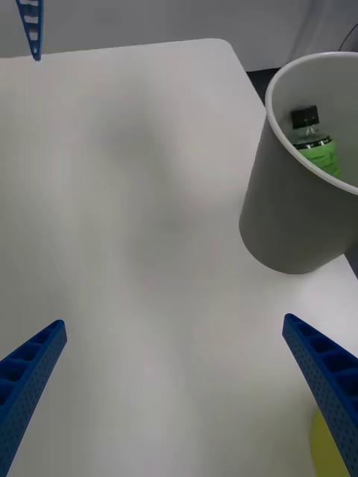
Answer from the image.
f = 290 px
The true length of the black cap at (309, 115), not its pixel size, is 0.034 meters.
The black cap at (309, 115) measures 0.023 meters across.
